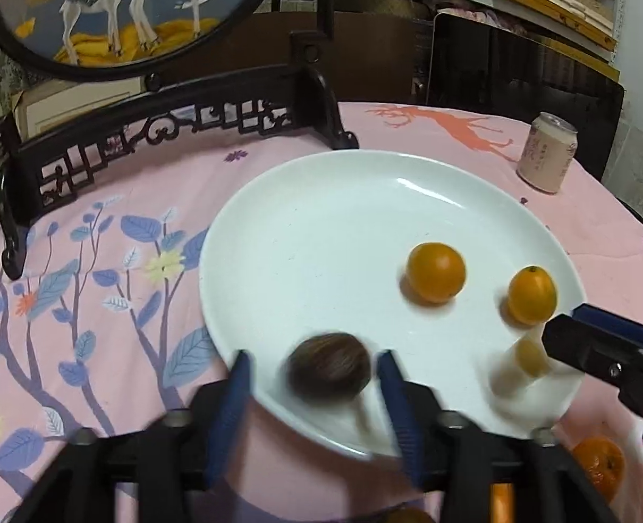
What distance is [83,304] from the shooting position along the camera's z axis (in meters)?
0.189

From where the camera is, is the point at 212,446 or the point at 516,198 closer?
the point at 212,446

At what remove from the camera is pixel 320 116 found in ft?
1.156

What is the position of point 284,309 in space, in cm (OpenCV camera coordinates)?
(-2.2, 2.8, 19.0)

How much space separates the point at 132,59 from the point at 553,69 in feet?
6.791

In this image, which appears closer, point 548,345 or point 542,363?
point 548,345

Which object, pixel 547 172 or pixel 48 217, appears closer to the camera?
pixel 48 217

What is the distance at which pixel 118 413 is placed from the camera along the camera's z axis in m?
0.139

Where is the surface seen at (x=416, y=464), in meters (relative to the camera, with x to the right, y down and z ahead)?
(0.024, 0.051, 0.068)

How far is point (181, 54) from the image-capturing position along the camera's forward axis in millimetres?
250

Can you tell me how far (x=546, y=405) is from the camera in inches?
4.98

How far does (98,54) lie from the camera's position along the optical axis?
199 millimetres

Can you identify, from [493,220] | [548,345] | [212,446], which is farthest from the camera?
[493,220]

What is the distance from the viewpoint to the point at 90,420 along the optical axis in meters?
0.133

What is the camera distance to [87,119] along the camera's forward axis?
0.236 m

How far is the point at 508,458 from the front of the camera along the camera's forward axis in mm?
64

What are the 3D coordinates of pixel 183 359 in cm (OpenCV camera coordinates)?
(-7.7, 5.4, 16.5)

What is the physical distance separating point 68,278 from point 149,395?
13.8 centimetres

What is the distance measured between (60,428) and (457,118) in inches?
24.25

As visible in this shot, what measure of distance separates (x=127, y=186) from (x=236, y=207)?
0.169 m

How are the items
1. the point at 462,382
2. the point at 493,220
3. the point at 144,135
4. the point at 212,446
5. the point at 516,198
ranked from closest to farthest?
the point at 212,446 < the point at 462,382 < the point at 493,220 < the point at 144,135 < the point at 516,198

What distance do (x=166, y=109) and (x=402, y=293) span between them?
281 mm

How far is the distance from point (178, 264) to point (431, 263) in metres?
0.168
